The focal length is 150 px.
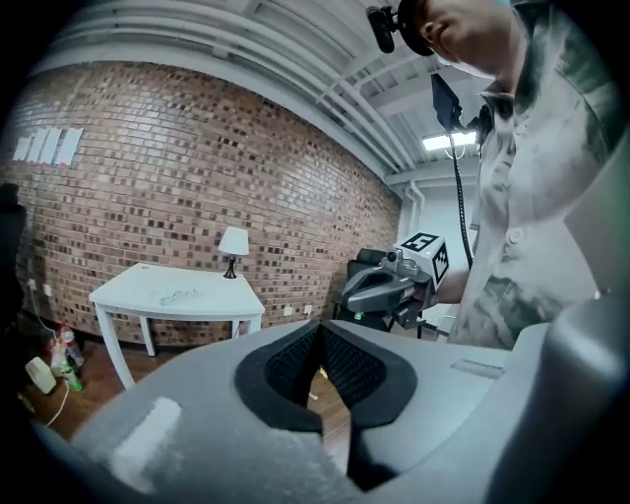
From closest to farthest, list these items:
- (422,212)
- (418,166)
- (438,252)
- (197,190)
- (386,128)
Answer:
(438,252)
(197,190)
(386,128)
(418,166)
(422,212)

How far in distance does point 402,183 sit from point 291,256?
2.194 metres

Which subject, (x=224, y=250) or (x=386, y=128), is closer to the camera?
(x=224, y=250)

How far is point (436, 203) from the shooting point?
2047 mm

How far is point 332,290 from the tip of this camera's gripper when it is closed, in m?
1.722

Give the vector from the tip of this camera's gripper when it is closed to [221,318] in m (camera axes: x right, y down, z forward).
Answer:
(-0.425, 0.249, 0.446)

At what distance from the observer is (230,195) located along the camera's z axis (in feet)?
3.242

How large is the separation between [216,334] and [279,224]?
3.569ft

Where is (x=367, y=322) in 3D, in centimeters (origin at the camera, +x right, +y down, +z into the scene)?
(49.1, 70.3, 131.6)

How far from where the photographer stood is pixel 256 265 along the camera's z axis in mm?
1185

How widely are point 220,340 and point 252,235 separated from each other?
3.114 ft

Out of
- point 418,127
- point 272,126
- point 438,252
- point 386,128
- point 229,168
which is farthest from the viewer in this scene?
point 418,127

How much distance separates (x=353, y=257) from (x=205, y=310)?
5.667 ft

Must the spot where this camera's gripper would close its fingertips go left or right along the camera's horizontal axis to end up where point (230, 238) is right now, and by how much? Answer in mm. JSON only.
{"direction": "left", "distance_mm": 573}

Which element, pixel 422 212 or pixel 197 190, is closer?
pixel 197 190

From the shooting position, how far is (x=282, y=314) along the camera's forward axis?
138.5cm

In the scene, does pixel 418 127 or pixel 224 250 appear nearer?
pixel 224 250

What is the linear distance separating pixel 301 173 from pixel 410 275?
1387 mm

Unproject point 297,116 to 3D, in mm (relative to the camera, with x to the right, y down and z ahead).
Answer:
(-192, -1343, 1193)

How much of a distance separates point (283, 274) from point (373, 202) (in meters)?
1.673

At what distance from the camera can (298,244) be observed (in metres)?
1.409

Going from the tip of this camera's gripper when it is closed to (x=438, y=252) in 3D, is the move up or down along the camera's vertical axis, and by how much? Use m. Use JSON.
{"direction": "up", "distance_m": 0.049}

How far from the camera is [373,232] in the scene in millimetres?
2170

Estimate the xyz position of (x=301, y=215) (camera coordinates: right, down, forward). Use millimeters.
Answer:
(-144, -332, 1386)

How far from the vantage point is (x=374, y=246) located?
87.54 inches

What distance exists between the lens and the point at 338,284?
181.7cm

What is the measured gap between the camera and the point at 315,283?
5.220 ft
